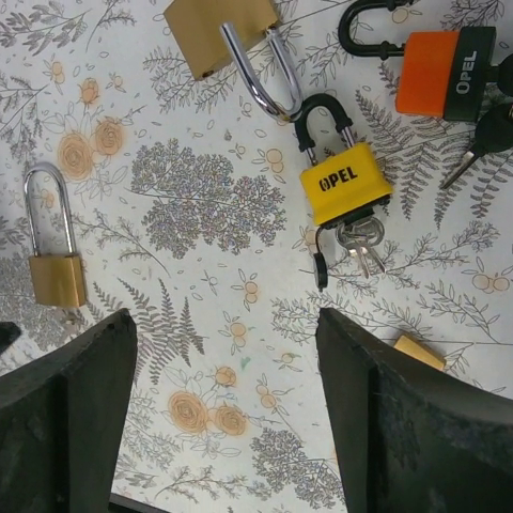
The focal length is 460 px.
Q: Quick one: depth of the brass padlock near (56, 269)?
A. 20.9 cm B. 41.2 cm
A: B
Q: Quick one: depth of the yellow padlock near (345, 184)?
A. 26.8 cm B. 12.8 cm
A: A
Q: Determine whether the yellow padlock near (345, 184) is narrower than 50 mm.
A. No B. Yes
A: B
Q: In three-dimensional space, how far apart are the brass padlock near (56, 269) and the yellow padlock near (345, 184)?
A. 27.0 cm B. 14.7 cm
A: A
